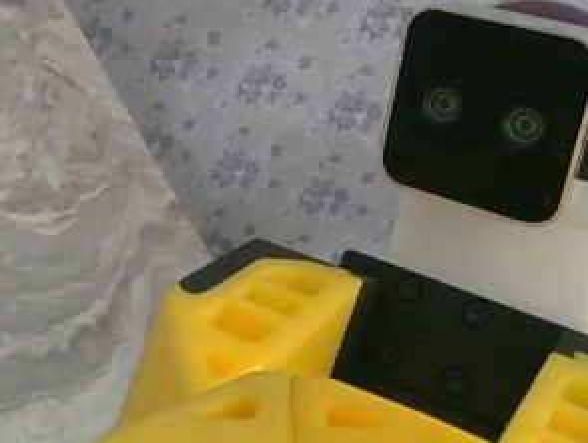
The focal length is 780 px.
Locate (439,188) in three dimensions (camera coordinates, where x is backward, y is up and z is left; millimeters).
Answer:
(-178, 8, -33)

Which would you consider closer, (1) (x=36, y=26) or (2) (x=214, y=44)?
(1) (x=36, y=26)

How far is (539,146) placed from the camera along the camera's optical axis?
166 mm

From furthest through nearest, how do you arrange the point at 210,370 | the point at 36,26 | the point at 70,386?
the point at 36,26 > the point at 70,386 > the point at 210,370

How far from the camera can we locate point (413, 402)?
175mm

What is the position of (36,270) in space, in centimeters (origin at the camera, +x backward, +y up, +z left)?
(-52.7, -3.2, 17.2)

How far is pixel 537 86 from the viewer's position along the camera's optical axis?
0.16 m

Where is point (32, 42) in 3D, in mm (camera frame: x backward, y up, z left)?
(-600, 140, 206)

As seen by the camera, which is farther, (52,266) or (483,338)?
(52,266)

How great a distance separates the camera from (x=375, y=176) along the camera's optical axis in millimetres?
698

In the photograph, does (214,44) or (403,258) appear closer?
(403,258)

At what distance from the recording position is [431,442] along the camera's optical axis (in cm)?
7.4

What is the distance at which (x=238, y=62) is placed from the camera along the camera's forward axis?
2.277 feet

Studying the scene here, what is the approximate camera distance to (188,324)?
12.7cm

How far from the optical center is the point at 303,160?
713mm

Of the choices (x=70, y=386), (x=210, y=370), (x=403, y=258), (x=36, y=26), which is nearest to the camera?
(x=210, y=370)

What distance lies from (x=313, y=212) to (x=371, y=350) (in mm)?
552

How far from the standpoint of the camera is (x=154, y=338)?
13.2 cm

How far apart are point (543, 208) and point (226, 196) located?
0.59m

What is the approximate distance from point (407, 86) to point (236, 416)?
111 millimetres

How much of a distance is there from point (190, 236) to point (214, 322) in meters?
0.56

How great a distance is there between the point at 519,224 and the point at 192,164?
594mm

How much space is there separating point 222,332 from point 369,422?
53mm
